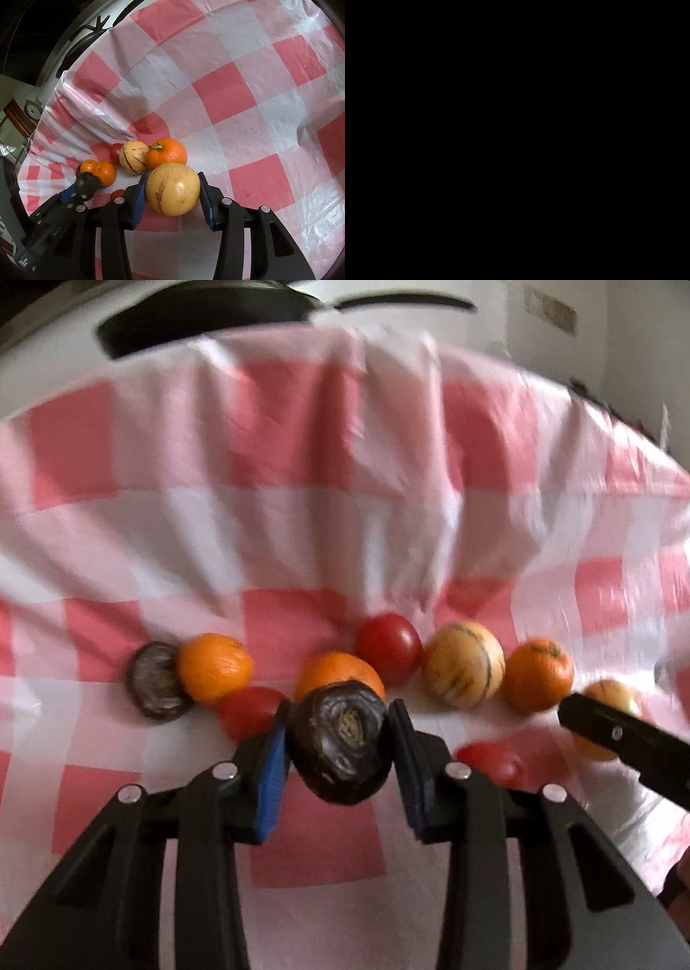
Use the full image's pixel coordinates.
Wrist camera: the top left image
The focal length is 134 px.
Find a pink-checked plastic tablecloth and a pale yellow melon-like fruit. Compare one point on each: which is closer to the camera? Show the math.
Pink-checked plastic tablecloth: at (224, 97), depth ≈ 12.9 cm
Pale yellow melon-like fruit: at (172, 189), depth ≈ 8.8 cm
Compare the depths: 8.8 < 12.9
Closer to the camera: pale yellow melon-like fruit
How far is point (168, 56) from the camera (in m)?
0.111
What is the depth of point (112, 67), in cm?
11.6
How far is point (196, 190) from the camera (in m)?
0.093
